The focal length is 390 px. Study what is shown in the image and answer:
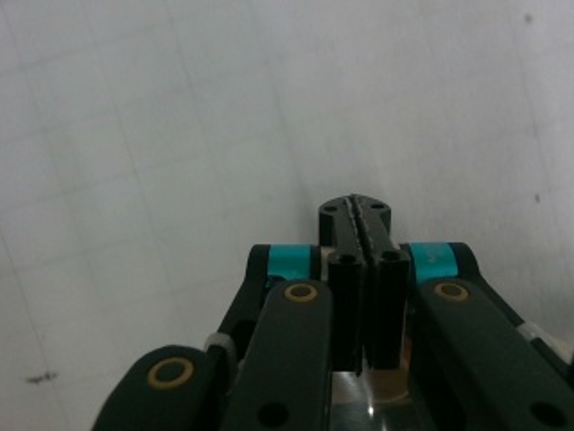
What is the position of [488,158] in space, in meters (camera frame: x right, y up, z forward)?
(0.060, 0.017, 0.112)

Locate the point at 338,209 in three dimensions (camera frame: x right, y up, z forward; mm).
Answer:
(12, 1, 92)

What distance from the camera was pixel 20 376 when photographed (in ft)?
0.431

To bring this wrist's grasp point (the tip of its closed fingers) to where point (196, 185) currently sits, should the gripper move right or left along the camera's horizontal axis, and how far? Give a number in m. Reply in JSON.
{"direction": "left", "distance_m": 0.043}

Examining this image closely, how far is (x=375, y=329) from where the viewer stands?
0.241 feet

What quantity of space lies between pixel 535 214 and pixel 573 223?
1.2 cm

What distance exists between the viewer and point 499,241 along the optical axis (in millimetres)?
114

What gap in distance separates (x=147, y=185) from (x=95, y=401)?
0.239 ft

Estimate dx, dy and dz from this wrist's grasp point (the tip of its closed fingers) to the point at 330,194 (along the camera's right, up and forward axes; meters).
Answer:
(-0.002, 0.013, 0.006)

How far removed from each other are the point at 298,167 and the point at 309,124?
0.043 feet

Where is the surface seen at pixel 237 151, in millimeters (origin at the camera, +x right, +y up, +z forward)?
(-15, 19, 118)

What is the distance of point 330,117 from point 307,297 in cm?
6.7

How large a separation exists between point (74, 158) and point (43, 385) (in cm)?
7.4

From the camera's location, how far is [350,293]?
7.1cm

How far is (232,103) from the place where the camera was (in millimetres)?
117

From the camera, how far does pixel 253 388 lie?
1.90 inches

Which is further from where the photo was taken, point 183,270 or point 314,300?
point 183,270

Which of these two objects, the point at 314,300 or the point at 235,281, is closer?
the point at 314,300

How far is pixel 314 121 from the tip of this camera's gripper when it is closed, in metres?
0.035

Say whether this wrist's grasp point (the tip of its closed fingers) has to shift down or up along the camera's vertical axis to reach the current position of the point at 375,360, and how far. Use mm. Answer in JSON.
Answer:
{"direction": "down", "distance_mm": 22}

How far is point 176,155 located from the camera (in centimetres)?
12.0

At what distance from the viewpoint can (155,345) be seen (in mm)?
127

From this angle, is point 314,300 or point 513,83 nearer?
point 314,300

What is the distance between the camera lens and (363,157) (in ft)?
0.378

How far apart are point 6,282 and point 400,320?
0.124 meters
